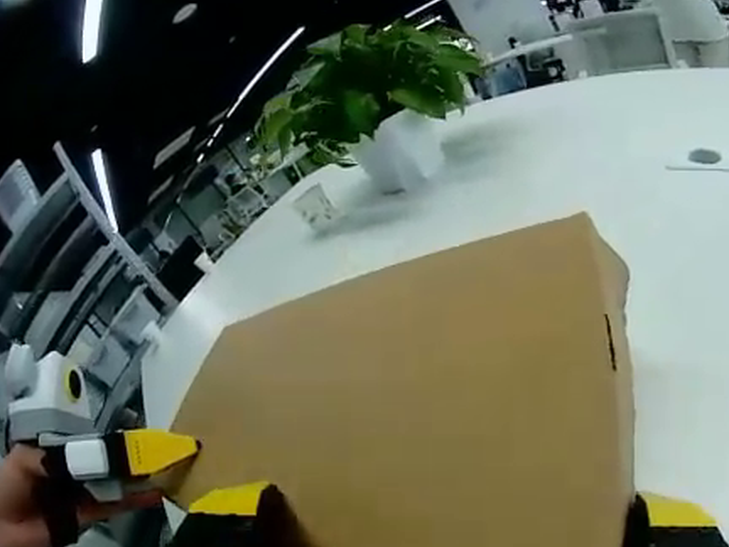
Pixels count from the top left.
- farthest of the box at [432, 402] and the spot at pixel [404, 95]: spot at pixel [404, 95]
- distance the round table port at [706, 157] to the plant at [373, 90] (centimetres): 44.8
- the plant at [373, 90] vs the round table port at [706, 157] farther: plant
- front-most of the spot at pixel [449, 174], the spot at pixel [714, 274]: spot at pixel [714, 274]
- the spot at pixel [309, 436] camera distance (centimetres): 12.4
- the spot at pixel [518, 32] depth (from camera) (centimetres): 391.1
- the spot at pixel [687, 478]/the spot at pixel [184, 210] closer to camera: spot at pixel [687, 478]
